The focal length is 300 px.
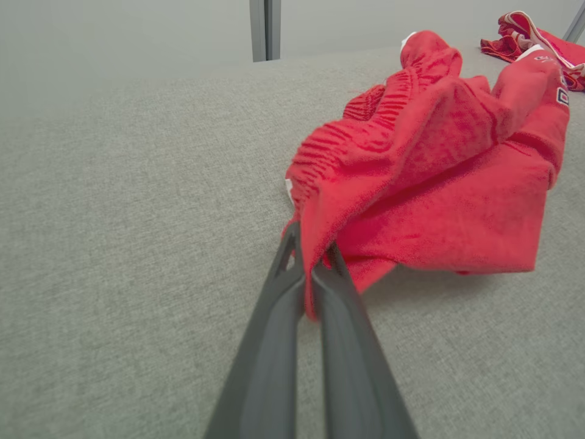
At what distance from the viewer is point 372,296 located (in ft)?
0.494

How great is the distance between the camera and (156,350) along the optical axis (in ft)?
0.434

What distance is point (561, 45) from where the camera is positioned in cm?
36.5

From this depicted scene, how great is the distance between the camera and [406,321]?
14.4cm

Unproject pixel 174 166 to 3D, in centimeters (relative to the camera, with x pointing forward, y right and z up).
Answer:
(20.7, -8.0, 3.6)

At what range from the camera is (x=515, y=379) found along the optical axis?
13.0 cm

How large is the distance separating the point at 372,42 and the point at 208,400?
0.774 m

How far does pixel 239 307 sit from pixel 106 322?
0.059m

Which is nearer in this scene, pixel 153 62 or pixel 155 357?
pixel 155 357

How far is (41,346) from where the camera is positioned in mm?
133

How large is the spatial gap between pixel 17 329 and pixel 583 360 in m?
0.270

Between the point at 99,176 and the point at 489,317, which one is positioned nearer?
the point at 489,317

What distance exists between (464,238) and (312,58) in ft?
1.042

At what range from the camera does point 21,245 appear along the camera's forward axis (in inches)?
6.53

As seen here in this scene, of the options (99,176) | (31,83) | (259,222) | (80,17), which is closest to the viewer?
(259,222)

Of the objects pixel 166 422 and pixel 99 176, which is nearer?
pixel 166 422

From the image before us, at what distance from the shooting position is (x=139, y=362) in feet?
0.424

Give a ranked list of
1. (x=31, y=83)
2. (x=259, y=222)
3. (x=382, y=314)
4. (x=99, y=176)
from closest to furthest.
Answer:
(x=382, y=314), (x=259, y=222), (x=99, y=176), (x=31, y=83)

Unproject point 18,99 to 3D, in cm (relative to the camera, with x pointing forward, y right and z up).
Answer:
(52.1, -47.2, 20.7)

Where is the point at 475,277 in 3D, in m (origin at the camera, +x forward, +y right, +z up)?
(0.159, 0.102, -0.032)

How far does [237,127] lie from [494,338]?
21.9 centimetres

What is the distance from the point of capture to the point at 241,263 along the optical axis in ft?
0.520

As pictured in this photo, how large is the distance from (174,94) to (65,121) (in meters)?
0.091
